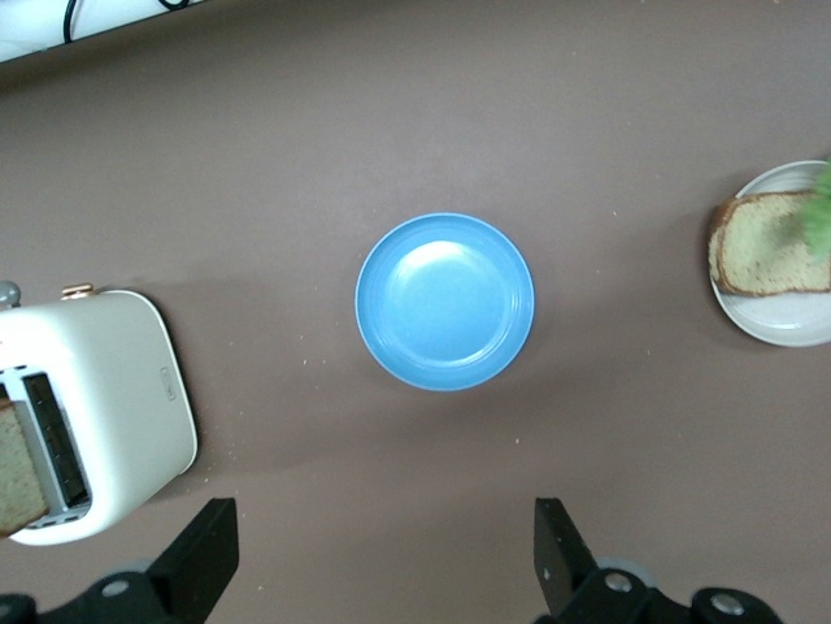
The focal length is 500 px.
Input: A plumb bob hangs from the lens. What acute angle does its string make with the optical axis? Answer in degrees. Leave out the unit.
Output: 7
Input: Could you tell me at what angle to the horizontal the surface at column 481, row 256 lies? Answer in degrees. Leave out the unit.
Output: 9
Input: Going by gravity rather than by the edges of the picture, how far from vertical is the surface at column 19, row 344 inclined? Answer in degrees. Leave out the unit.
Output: 87
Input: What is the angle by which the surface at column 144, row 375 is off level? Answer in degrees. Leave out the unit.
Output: 89
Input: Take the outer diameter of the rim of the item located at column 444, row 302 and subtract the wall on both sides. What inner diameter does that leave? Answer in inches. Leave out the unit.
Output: 7
